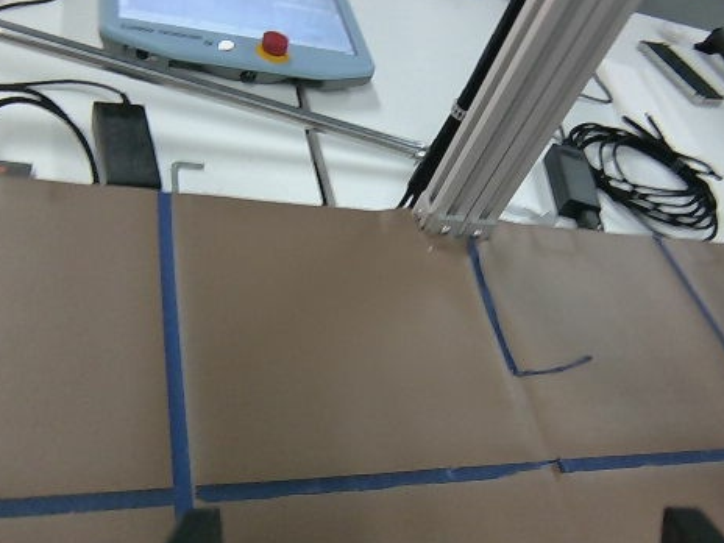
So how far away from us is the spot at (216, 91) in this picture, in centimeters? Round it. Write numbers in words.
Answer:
sixty-seven centimetres
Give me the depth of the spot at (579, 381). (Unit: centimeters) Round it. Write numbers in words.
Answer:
fifty-six centimetres
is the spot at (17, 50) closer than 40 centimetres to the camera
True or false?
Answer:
false
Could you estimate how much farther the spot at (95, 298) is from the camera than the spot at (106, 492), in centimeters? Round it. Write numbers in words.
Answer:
seven centimetres
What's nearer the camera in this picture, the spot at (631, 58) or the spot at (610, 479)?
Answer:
the spot at (610, 479)
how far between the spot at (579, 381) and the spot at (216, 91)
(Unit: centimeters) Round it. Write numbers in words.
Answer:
forty-one centimetres
